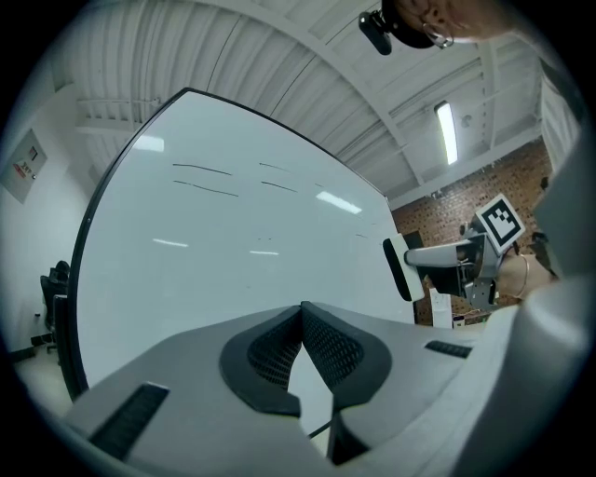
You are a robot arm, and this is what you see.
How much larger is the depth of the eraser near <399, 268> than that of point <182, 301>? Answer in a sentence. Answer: The difference in camera distance, the eraser near <399, 268> minus point <182, 301>, is 41 millimetres.
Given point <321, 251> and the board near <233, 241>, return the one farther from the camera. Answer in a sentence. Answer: Comparing the board near <233, 241> and point <321, 251>, the more distant object is point <321, 251>.
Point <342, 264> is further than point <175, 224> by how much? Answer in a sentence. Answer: How much farther point <342, 264> is than point <175, 224> from the camera: 194 millimetres.
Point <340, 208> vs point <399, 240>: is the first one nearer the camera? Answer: No
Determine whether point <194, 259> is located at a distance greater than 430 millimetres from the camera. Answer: No
